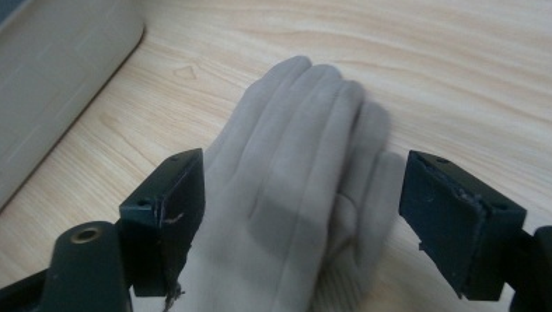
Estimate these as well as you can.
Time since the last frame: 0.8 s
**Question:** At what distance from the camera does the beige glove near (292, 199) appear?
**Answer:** 14.7cm

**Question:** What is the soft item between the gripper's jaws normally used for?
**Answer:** Covering and protecting hands

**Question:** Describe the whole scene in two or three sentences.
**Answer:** A soft grey-beige glove lies on a light surface with a wood-grain pattern, between the two black jaws of a gripper. Part of a pale object with a straight edge and rounded corner shows at the upper left.

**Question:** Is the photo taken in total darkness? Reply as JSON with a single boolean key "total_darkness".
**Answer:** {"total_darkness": false}

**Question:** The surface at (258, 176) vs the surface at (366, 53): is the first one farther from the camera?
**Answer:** no

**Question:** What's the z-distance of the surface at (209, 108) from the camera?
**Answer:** 20.0cm

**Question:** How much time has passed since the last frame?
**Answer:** 0.8 s

